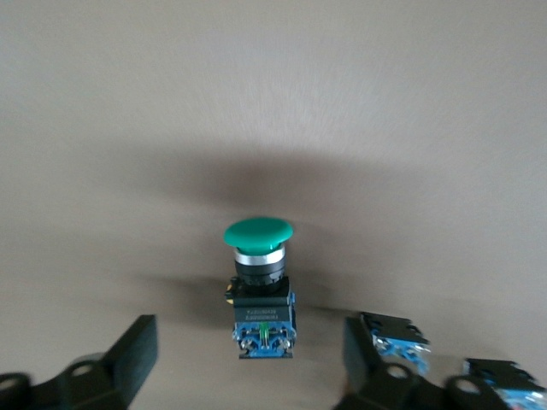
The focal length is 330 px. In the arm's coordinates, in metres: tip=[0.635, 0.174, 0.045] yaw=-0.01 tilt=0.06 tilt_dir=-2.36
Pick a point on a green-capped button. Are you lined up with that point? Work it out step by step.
Green-capped button: at (259, 278)
Going straight down, the gripper lands at: (257, 306)
Offset right in the image ≈ 0.001 m
Offset up in the image ≈ 0.016 m
Image right, in the arm's axes = (cos(yaw), sin(yaw)) = (cos(-0.01), sin(-0.01)) = (1.000, -0.010)
Image up, in the arm's axes = (-sin(yaw), cos(yaw)) = (0.010, 1.000)
Move = offset right × image right + offset up × image up = 0.001 × (1.000, -0.010) + 0.016 × (0.010, 1.000) = (0.001, 0.016) m
Target = tip + move = (0.635, 0.174) + (0.001, 0.016) = (0.636, 0.190) m
Distance to move = √(0.001² + 0.016²) = 0.016 m
Lined up (within 0.02 m)? 0.016 < 0.02, so yes
